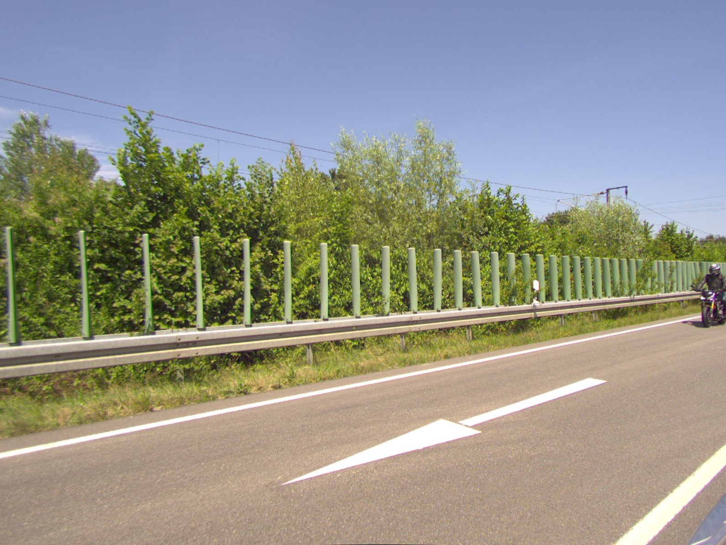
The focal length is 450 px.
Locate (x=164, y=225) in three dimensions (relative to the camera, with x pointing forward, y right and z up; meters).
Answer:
(8.11, -3.51, 0.79)

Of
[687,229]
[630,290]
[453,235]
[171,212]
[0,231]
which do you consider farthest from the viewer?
[687,229]

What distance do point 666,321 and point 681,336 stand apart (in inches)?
138

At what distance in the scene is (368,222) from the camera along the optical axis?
13.5m

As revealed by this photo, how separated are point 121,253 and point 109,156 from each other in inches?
65.0

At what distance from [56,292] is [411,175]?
8492mm

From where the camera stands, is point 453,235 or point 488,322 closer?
point 488,322

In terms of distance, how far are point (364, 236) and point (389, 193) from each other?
140 cm

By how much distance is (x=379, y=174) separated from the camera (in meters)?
12.8

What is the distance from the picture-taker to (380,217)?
522 inches

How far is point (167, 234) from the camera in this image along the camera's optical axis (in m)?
8.11

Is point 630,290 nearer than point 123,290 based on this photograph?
No

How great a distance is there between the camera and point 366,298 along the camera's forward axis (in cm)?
1093

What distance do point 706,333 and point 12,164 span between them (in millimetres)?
42845

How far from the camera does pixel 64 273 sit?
721cm

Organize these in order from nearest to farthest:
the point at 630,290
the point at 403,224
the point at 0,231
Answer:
the point at 0,231
the point at 403,224
the point at 630,290

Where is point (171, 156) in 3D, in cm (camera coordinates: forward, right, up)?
(919, -383, 225)

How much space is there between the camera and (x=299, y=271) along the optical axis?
9.38m

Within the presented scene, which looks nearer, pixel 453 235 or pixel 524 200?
pixel 453 235

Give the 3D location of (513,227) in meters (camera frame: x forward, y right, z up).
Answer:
(14.23, 4.84, 1.39)

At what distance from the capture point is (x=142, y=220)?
8.06 m

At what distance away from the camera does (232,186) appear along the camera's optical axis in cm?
951

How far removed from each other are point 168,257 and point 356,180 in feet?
25.2
